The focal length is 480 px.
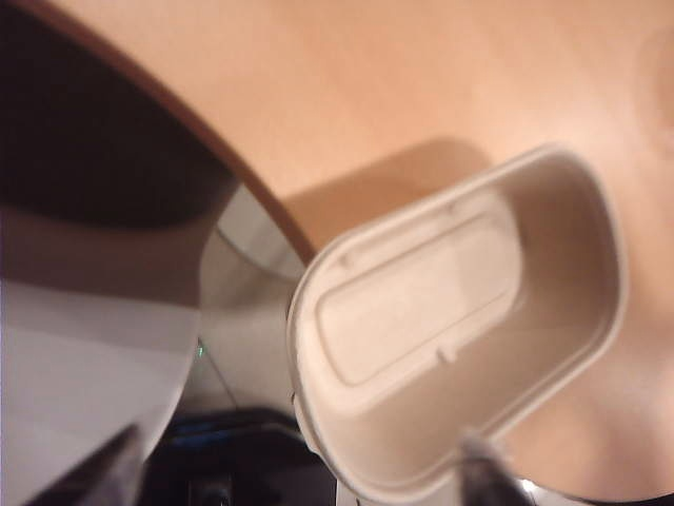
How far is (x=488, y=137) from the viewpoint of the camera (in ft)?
0.898

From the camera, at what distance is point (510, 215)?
11.05 inches

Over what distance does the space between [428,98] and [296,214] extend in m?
0.097

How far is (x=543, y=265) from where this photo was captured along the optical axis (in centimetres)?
28.6

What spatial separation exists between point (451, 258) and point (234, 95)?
0.452ft

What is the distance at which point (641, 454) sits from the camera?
0.360m

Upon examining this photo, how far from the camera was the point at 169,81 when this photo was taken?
0.633 ft

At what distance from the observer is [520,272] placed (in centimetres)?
28.3

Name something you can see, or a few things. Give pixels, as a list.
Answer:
- paper box [462, 327]

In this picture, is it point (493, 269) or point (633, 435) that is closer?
point (493, 269)

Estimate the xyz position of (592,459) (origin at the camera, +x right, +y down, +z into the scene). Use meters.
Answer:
(0.170, 0.141, 0.331)

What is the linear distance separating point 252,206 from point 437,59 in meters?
0.125

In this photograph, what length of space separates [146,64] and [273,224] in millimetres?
89

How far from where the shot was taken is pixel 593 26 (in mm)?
312

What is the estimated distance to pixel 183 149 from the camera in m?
0.222

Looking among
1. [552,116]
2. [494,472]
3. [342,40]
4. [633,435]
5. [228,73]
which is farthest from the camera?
[633,435]

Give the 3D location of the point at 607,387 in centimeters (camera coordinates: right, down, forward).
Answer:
(18.3, 9.3, 33.6)

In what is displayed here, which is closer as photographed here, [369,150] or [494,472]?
[494,472]
